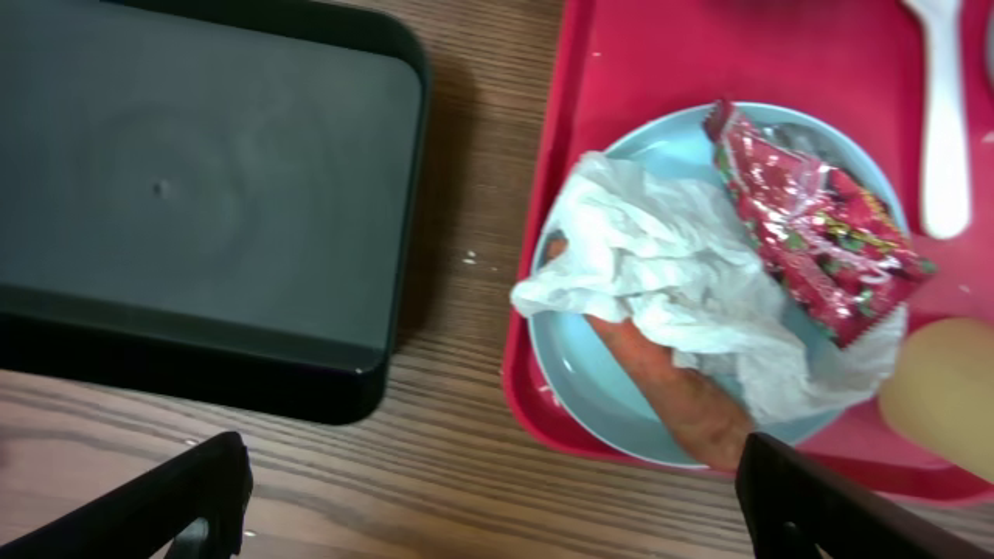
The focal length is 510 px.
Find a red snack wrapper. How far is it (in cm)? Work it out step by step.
Pixel: (833, 247)
Edge pixels: (758, 251), (844, 171)
Span in pixels = sqrt((844 - 758)**2 + (251 - 171)**2) = 117 px
Physical span ~ 5.2 cm
Depth = focal length * physical span / span in pixels = 510 * 5.2 / 117 = 22.7 cm
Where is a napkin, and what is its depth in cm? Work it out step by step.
Pixel: (657, 266)
Edge pixels: (549, 217), (889, 373)
Span in pixels = sqrt((889 - 549)**2 + (373 - 217)**2) = 374 px
Physical span ~ 17.0 cm
Depth = focal length * physical span / span in pixels = 510 * 17.0 / 374 = 23.2 cm
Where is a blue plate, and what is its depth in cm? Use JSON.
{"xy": [598, 395], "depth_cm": 27.1}
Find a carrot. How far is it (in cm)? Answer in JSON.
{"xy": [705, 420], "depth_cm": 24.1}
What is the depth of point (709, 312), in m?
0.227
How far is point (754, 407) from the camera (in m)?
0.245
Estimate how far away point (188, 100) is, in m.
0.244
